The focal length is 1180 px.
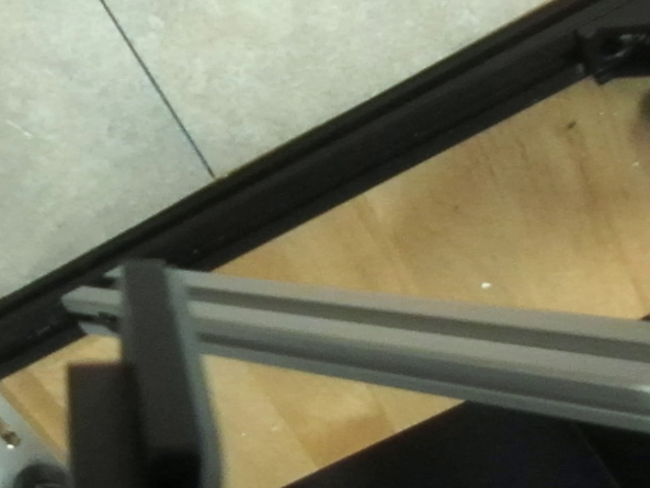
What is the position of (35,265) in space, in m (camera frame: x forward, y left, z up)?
(0.408, 0.102, -0.008)

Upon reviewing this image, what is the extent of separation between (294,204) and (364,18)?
0.208 ft

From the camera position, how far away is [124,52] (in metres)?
0.373

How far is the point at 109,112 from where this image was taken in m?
0.383

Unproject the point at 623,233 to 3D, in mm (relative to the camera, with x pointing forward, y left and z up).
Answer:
(464, -106, 4)

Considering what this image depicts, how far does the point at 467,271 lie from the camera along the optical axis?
0.456 metres

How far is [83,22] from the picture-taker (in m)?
0.364

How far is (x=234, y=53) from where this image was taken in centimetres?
38.3

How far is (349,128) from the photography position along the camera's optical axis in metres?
0.401

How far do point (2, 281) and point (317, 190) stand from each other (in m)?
0.115

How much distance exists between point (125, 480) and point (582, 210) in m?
0.360

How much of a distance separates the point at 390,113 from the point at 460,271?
3.23 inches

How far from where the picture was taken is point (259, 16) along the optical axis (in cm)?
37.8

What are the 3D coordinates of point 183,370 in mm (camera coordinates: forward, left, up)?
(122, 15, -13)

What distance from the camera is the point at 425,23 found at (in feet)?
1.294

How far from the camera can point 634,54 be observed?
0.384 metres
